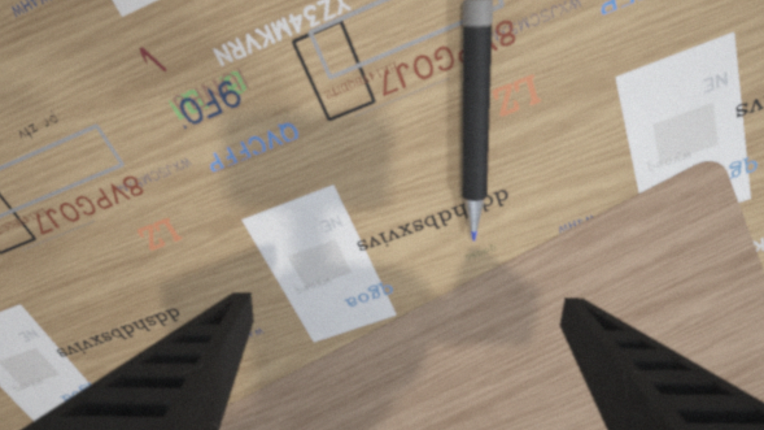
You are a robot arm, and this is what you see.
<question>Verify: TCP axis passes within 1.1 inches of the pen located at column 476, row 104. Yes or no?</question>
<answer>no</answer>
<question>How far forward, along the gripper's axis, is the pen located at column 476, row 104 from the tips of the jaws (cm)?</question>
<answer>8.1 centimeters</answer>
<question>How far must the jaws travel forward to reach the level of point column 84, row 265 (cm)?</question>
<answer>9.8 centimeters</answer>
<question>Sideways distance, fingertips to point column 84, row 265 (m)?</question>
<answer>left: 0.149 meters</answer>
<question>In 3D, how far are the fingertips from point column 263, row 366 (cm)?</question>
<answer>16.0 centimeters</answer>
